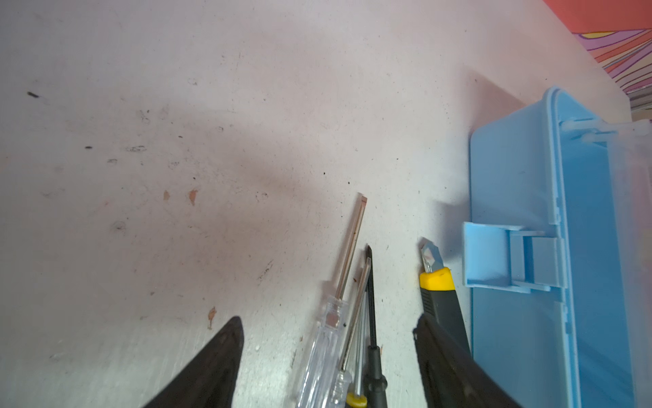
quick one: does the blue latch seen at [494, 257] move right or left to get to the screwdrivers seen at [323, 352]?
1: right
2: left
2
I'm trying to figure out the layout here. Is the yellow-and-black utility knife seen at [437, 293] on the left or the right of the screwdrivers seen at [323, 352] in the photo?
1: left
2: right
2
Picture the gripper moving 50 mm forward the way it points: would its fingertips end up past the blue latch seen at [494, 257]?
1: No
2: Yes
1
In the displayed image, does the screwdrivers seen at [323, 352] lie down or up relative to the blue latch seen at [494, 257]?
1: down
2: up
1
